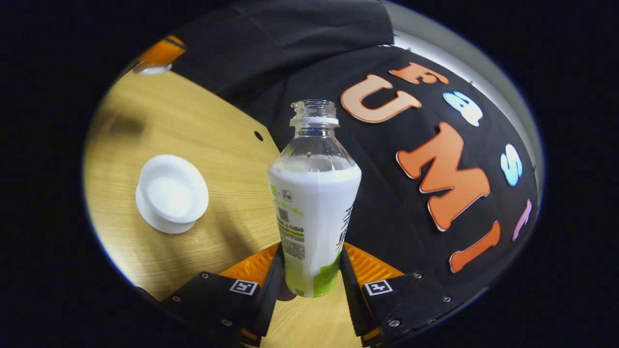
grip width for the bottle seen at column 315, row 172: 5.2 cm
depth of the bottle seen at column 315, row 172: 8.1 cm
